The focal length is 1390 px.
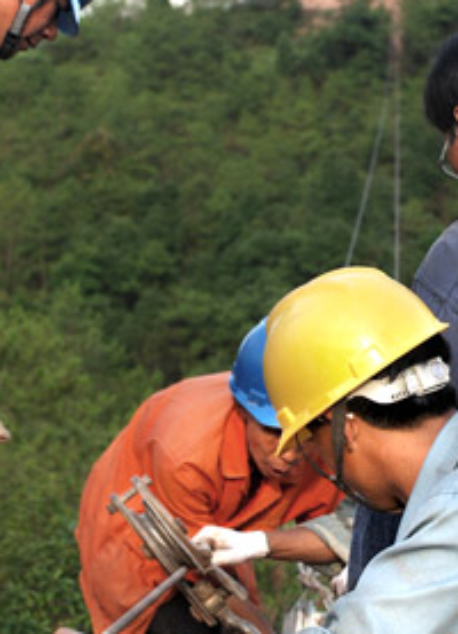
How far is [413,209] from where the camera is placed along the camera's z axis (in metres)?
21.5

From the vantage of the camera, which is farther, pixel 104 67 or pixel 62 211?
pixel 104 67

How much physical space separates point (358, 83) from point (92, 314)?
9441 millimetres

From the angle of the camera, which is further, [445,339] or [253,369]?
[253,369]

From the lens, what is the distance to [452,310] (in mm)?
2612

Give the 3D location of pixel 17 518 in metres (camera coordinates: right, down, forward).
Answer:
(-1.54, 1.47, 10.26)

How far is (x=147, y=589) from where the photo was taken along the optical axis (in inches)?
150

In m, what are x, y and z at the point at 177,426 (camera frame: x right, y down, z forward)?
(-0.14, 0.31, 3.94)

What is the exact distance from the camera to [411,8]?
28.7m

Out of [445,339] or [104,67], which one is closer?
[445,339]

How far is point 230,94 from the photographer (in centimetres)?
2740

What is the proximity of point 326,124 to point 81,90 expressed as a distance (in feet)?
16.0

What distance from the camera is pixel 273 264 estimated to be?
2082cm

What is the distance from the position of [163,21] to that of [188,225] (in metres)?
9.20

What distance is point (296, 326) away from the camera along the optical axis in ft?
7.59

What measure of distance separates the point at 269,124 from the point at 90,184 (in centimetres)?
442

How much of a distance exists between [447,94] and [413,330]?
74cm

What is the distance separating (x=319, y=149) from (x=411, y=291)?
73.0 feet

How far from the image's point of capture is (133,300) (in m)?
21.4

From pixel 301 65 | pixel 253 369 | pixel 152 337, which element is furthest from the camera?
pixel 301 65

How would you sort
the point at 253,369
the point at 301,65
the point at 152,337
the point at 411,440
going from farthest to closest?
the point at 301,65, the point at 152,337, the point at 253,369, the point at 411,440

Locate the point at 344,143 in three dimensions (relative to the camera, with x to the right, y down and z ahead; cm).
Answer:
(203, -306, 2446)

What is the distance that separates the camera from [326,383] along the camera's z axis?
2.25 meters
